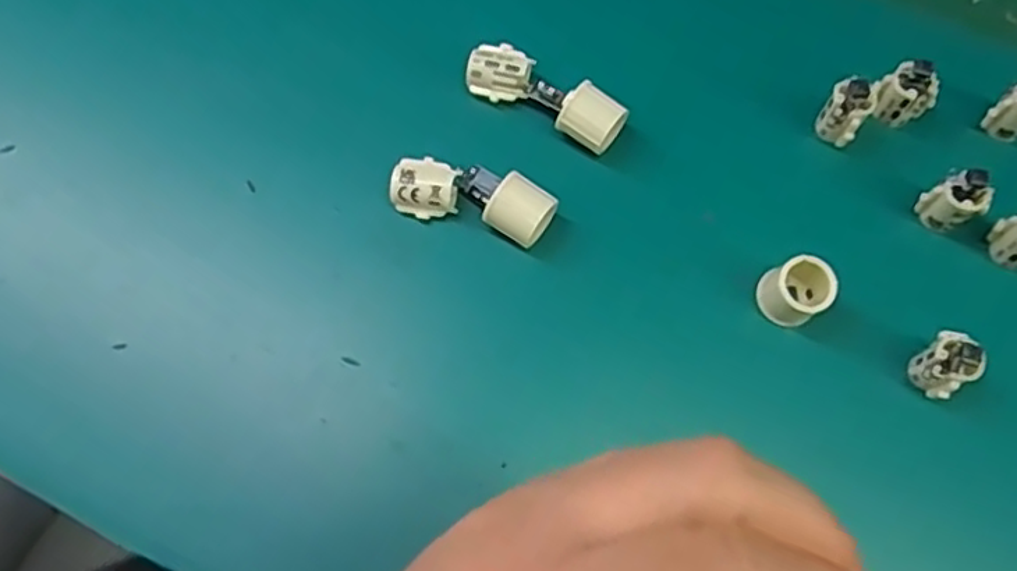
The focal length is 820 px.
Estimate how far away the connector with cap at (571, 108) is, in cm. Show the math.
Edges: (468, 57), (621, 131)
Real size: about 6.1 cm
Apparent size = sqrt((621 - 468)^2 + (131 - 57)^2) = 170 px
Distance from the camera = focal length * real size / apparent size = 820 * 6.1 / 170 = 29.4 cm
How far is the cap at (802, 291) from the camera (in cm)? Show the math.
Edges: (760, 312), (833, 268)
Real size: about 2.8 cm
Apparent size = sqrt((833 - 760)^2 + (312 - 268)^2) = 85 px
Distance from the camera = focal length * real size / apparent size = 820 * 2.8 / 85 = 27.0 cm
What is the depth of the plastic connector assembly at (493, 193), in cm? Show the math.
Edges: (391, 174), (553, 218)
Real size: about 5.8 cm
Apparent size = sqrt((553 - 391)^2 + (218 - 174)^2) = 168 px
Distance from the camera = focal length * real size / apparent size = 820 * 5.8 / 168 = 28.3 cm
